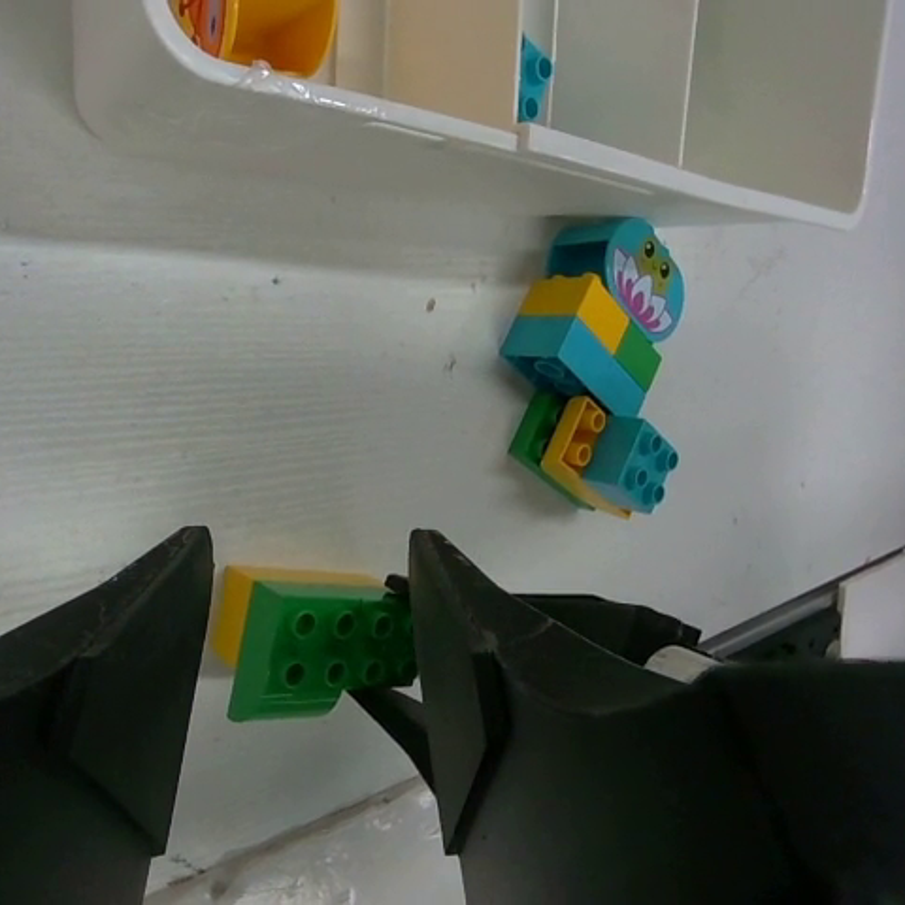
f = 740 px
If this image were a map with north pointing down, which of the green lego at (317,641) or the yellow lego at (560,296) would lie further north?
the green lego
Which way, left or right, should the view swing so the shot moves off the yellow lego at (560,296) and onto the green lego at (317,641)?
left
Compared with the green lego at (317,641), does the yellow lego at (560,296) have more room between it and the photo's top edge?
no
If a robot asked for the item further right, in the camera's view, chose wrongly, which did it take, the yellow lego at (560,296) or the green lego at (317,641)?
the green lego
